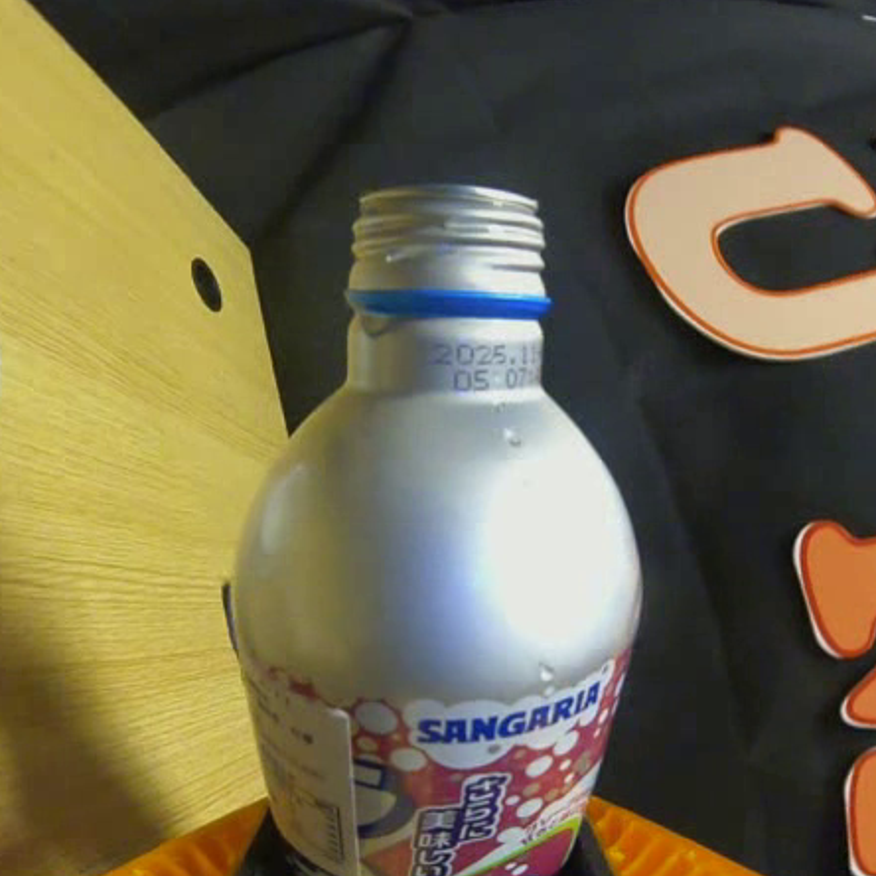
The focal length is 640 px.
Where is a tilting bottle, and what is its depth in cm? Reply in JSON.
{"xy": [437, 586], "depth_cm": 7.5}
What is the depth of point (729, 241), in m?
0.472
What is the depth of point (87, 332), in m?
0.335
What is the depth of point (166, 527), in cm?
35.9
